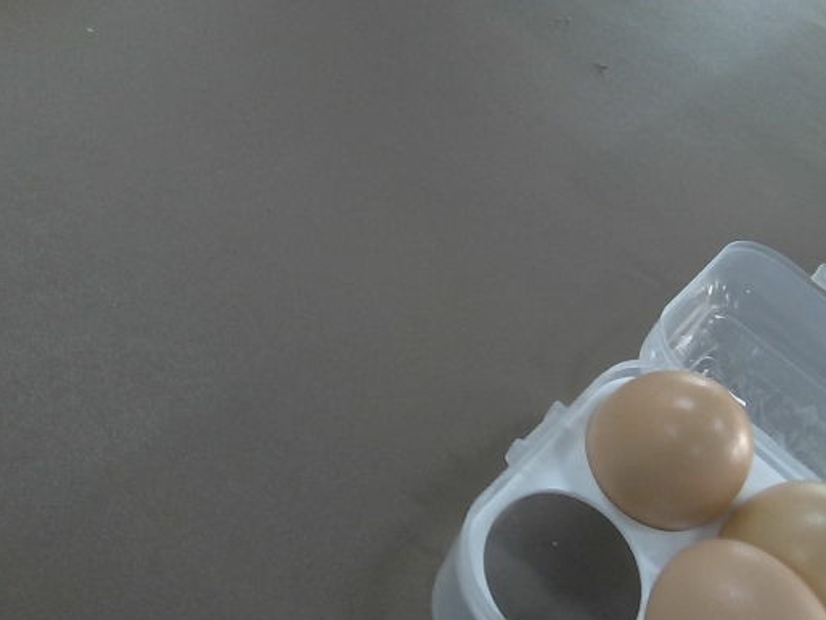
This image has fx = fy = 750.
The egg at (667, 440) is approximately 41 mm in width.
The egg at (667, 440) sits 184 mm from the camera.
